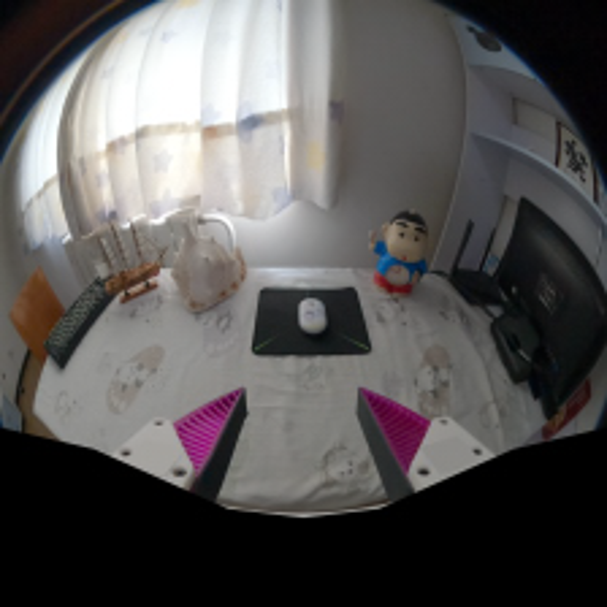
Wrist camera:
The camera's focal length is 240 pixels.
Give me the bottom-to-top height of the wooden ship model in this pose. 142 millimetres
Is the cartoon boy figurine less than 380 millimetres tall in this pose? yes
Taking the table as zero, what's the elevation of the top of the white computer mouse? 29 millimetres
